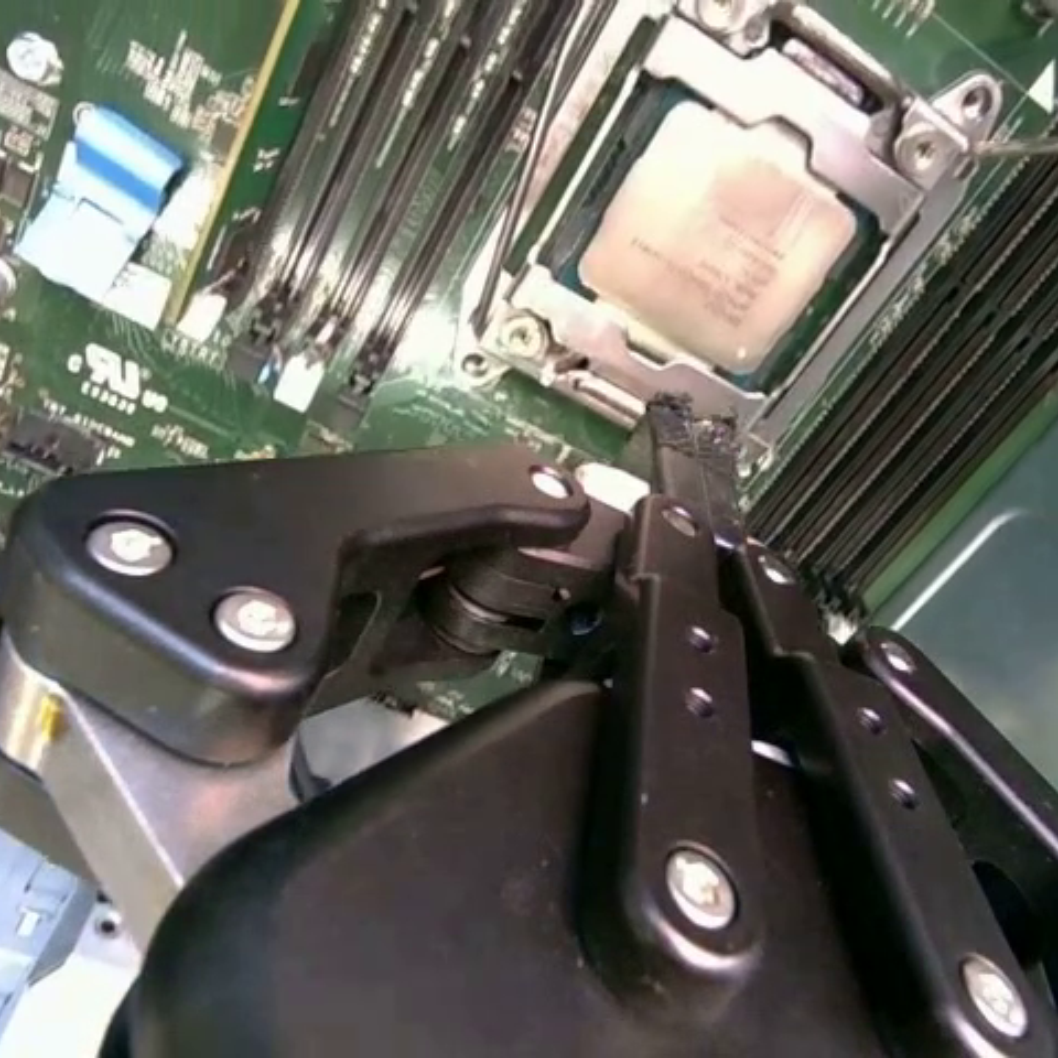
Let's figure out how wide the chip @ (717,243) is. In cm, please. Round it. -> 4 cm.
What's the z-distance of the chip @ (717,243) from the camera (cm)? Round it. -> 17 cm.
